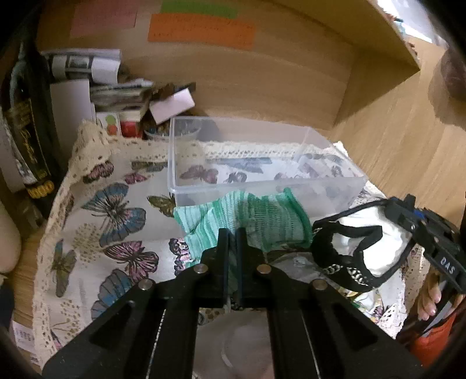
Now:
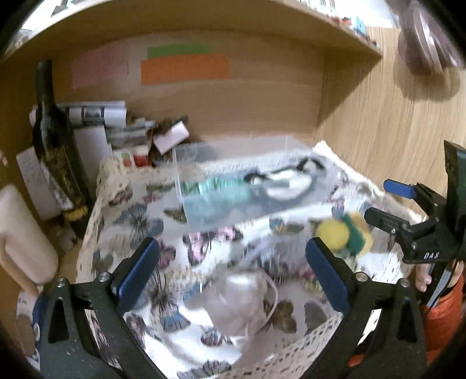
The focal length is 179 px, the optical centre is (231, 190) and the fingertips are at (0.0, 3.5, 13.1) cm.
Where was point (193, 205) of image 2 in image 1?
[187, 197]
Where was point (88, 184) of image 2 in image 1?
[59, 153]
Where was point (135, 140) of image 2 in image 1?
[126, 102]
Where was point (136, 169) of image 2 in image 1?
[122, 139]
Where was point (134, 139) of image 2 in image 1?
[125, 100]
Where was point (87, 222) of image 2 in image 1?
[52, 203]
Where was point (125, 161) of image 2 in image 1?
[109, 127]
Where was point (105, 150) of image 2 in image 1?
[86, 111]
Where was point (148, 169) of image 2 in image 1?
[138, 141]
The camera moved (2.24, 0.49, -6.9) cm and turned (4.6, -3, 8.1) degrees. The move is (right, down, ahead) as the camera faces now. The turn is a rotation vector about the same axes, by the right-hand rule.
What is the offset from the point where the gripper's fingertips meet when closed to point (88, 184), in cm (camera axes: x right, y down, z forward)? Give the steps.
Match in image 1: (59, 153)
Lens distortion: too large to triangulate
Depth by eye: about 21.6 cm
Right of the camera: about -22.5 cm
Down from the camera: about -1.1 cm
Offset = (right, down, depth) - fingertips = (-22.5, -1.1, 21.6) - (0.0, 3.5, 13.1) = (-22.5, -4.6, 8.5) cm
If I closed now, would that point be between the fingertips? no
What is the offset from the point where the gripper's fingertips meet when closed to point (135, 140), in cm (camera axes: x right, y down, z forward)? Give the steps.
Match in image 1: (126, 102)
Lens distortion: too large to triangulate
Depth by eye: about 27.5 cm
Right of the camera: about -17.0 cm
Down from the camera: about -8.8 cm
Offset = (right, down, depth) - fingertips = (-17.0, -8.8, 27.5) - (0.0, 3.5, 13.1) = (-17.0, -12.3, 14.4) cm
If I closed now, would that point be between the fingertips? no
